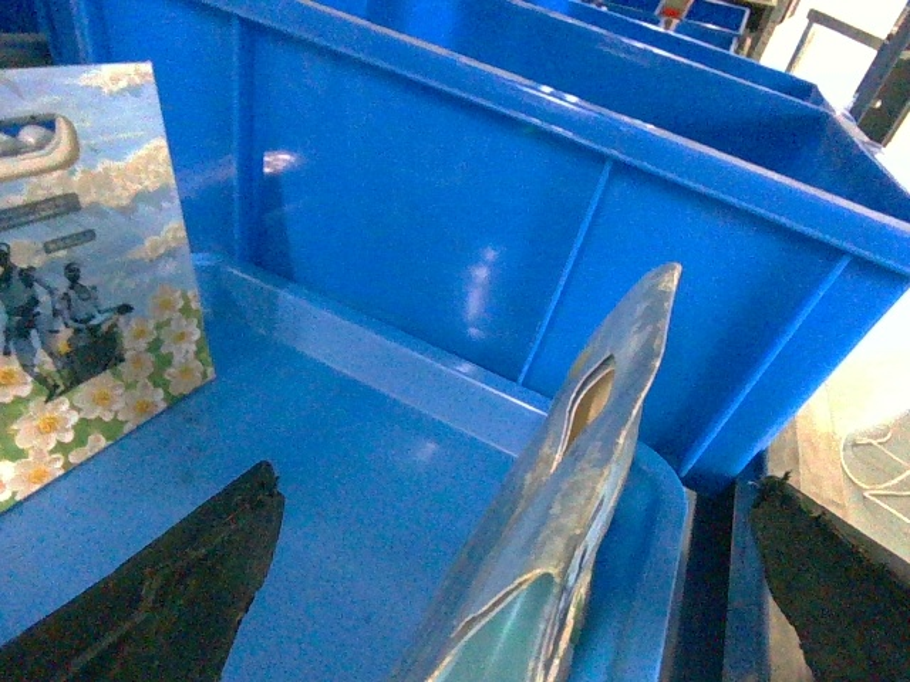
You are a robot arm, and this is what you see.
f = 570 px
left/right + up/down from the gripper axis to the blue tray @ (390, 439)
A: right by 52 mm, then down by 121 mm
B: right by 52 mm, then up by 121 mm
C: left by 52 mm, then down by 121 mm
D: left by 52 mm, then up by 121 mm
C
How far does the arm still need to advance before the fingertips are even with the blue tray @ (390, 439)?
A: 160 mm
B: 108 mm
A
